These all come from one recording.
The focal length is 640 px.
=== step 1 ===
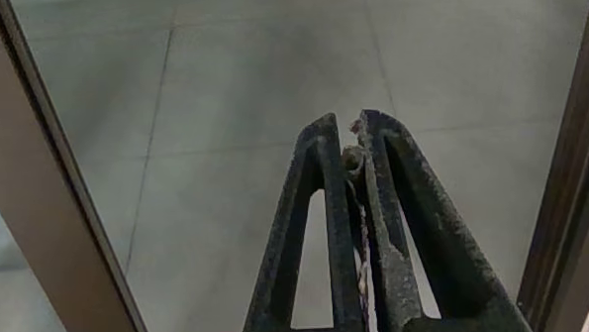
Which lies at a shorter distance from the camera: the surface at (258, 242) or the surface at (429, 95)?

the surface at (258, 242)

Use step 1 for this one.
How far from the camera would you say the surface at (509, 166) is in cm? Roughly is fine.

approx. 128 cm

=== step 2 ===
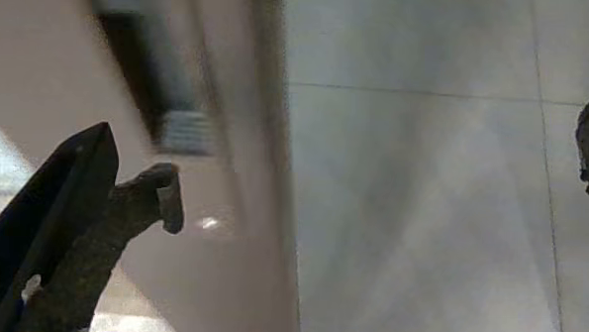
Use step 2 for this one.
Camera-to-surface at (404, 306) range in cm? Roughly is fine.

approx. 117 cm

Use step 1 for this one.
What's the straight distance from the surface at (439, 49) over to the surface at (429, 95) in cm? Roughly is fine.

approx. 18 cm

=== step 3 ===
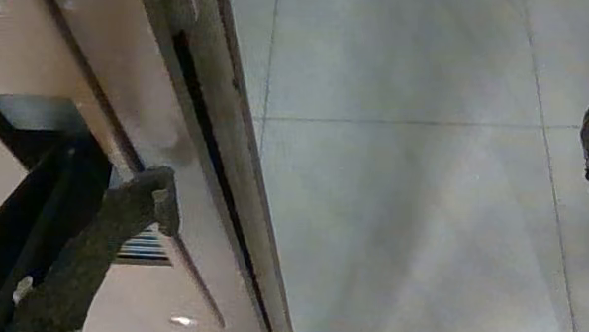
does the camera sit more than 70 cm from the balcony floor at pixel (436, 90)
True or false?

true

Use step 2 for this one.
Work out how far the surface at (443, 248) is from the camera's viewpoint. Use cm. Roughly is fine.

approx. 120 cm

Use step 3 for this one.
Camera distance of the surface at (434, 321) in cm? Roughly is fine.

approx. 115 cm

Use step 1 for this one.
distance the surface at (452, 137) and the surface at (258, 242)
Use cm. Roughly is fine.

approx. 48 cm

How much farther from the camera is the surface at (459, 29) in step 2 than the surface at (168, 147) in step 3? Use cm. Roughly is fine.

110 cm

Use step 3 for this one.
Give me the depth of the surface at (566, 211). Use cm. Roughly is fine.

approx. 120 cm

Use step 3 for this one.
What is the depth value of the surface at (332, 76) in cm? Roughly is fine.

approx. 134 cm

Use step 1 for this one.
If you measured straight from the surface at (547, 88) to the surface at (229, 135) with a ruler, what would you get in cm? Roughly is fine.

approx. 73 cm

